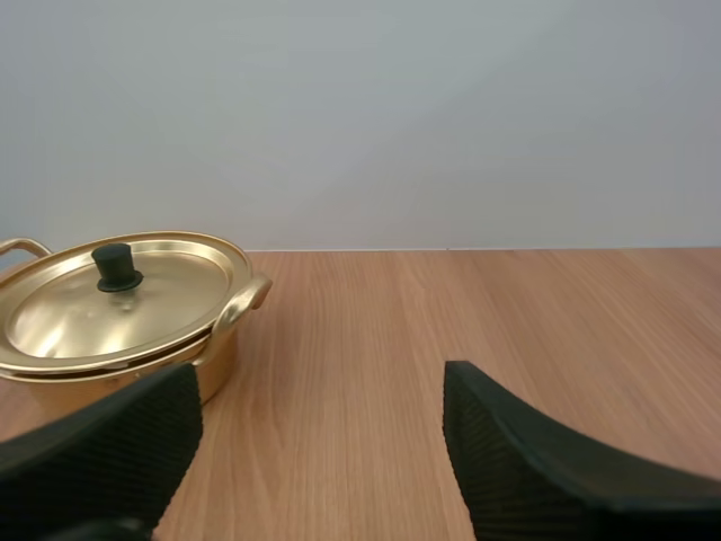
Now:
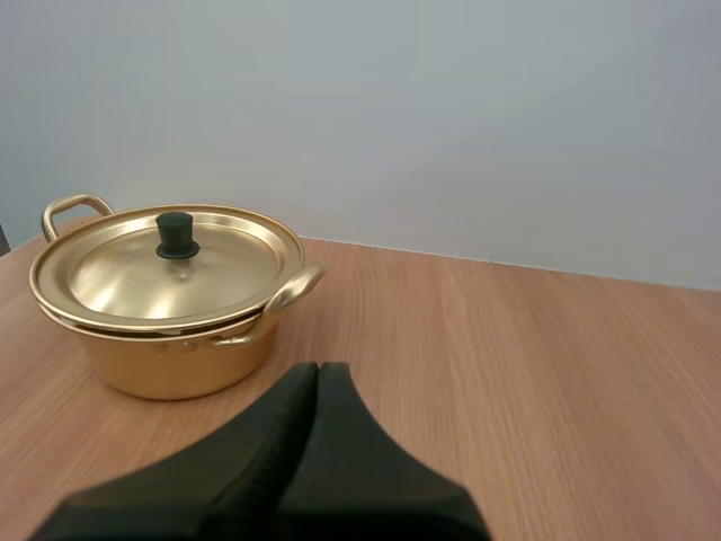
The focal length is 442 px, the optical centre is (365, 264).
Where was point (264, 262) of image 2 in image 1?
[212, 281]
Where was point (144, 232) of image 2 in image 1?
[84, 269]
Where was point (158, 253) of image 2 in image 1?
[99, 288]
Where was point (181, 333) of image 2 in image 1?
[129, 365]
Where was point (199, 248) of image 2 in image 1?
[143, 277]
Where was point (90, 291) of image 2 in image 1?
[33, 337]
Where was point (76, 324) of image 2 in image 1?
[14, 373]
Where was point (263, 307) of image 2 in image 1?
[211, 326]
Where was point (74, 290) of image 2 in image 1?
[13, 339]
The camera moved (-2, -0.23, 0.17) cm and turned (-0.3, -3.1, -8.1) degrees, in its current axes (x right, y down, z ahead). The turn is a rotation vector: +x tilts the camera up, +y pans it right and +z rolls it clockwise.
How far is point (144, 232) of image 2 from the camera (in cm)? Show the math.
Match in image 1: (84, 269)
Lens distortion: small
With the camera's turn undone = (84, 269) rotated by (0.3, 3.1, 8.1) degrees = (119, 230)
Parallax in x = 119 - 144 = -25 px
Pixels from centre = 119 - 365 = -246 px
Depth = (focal length * move right - pixels from centre * move ahead) / parallax = (442 * (-2) - (-246) * 0.17) / (-25) = (-884 - (-41.82)) / (-25) = -842.18 / (-25) = 33.7 cm
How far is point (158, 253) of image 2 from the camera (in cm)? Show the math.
Match in image 1: (99, 288)
Lens distortion: small
With the camera's turn undone = (99, 288) rotated by (0.3, 3.1, 8.1) degrees = (130, 250)
Parallax in x = 130 - 158 = -28 px
Pixels from centre = 130 - 365 = -235 px
Depth = (focal length * move right - pixels from centre * move ahead) / parallax = (442 * (-2) - (-235) * 0.17) / (-28) = (-884 - (-39.95)) / (-28) = -844.05 / (-28) = 30.1 cm
